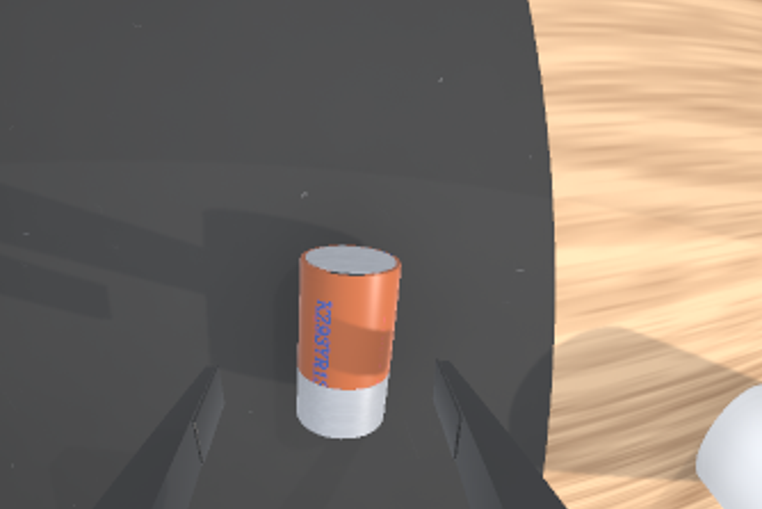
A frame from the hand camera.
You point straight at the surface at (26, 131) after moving five inches to the left and three inches up.
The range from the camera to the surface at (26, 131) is six inches.
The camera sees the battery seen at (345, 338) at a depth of six inches.
